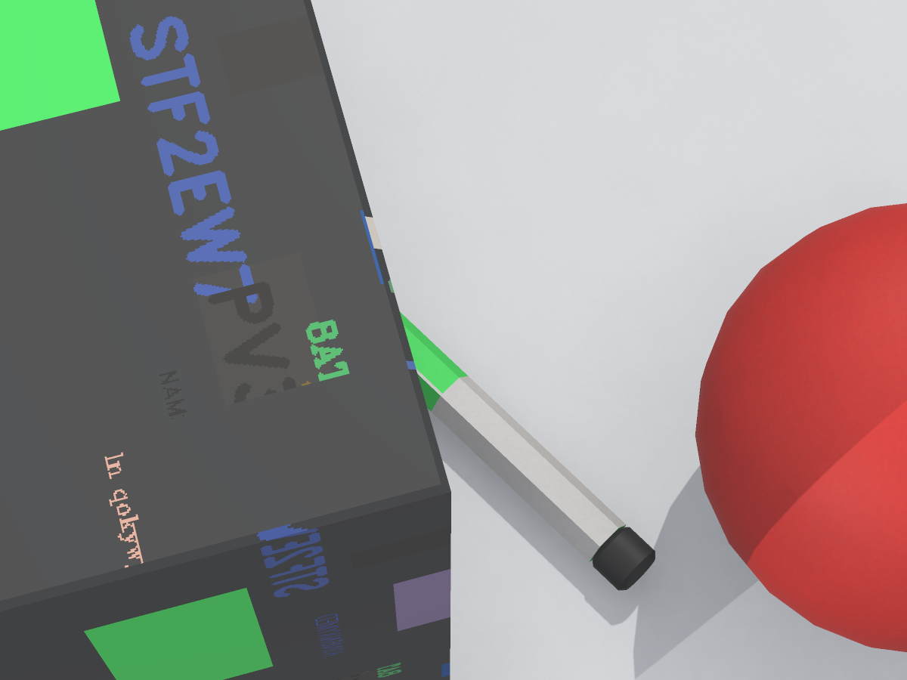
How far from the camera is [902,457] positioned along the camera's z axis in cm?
39.7

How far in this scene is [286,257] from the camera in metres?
0.236

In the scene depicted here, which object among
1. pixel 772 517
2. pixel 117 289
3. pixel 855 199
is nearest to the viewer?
pixel 117 289

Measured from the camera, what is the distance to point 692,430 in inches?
18.70

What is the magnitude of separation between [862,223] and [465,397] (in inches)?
3.50

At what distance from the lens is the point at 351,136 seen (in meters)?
0.496

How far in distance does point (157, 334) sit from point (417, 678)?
9.1 centimetres

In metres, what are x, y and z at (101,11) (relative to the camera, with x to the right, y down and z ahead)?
(-0.036, -0.034, 0.245)

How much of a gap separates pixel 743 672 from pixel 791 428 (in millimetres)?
72

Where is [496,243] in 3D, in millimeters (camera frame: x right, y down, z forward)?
(9, -20, 488)

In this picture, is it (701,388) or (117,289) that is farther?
(701,388)

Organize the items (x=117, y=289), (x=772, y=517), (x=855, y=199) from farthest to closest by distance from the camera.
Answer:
(x=855, y=199), (x=772, y=517), (x=117, y=289)

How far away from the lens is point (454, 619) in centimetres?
46.2

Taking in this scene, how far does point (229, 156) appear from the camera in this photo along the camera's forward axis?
239mm

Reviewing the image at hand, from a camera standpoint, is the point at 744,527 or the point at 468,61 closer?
the point at 744,527

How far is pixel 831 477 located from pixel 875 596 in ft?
0.077

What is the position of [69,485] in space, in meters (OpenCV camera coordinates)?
(-0.037, 0.014, 0.228)

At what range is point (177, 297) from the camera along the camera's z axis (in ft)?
0.768

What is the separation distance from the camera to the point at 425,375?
1.536 feet

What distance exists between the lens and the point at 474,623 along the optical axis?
1.515 ft

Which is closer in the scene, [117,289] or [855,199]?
[117,289]

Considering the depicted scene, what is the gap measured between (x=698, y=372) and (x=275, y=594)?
243 millimetres
